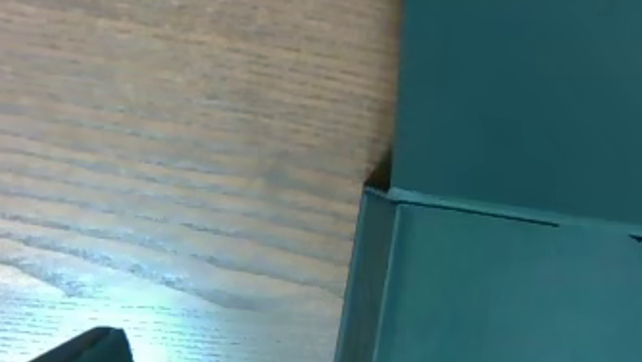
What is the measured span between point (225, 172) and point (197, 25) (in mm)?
78

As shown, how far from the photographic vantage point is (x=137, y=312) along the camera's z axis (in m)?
0.343

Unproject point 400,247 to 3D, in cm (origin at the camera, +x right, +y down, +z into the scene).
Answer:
(4.5, 3.7, 34.8)

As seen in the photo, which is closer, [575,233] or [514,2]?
[514,2]

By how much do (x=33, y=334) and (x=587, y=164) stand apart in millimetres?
286

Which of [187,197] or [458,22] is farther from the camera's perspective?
[187,197]

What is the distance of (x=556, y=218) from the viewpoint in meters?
0.271

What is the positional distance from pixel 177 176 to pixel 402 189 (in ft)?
0.431

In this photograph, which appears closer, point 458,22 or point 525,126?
point 525,126

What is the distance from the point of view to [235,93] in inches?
13.31

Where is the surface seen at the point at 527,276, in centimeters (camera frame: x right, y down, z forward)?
(12.0, 5.5, 35.3)

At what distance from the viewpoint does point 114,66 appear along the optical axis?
1.095 feet

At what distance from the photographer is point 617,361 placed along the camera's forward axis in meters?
0.360

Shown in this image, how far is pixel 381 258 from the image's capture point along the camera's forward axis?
28.1 centimetres

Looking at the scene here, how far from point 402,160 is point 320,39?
10.3 centimetres

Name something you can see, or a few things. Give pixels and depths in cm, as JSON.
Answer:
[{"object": "container", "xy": [566, 180], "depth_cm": 27.7}]

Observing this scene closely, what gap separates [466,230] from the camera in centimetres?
35.0

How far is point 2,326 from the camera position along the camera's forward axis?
1.112ft
